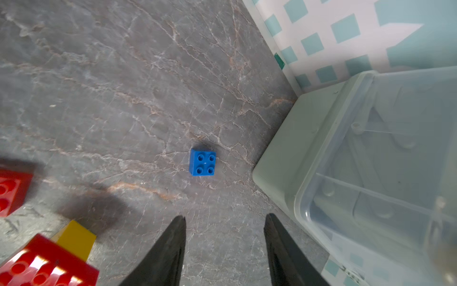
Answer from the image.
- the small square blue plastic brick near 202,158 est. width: 4 centimeters
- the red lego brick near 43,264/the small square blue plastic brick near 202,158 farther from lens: the small square blue plastic brick
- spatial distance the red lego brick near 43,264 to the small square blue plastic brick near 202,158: 16 centimeters
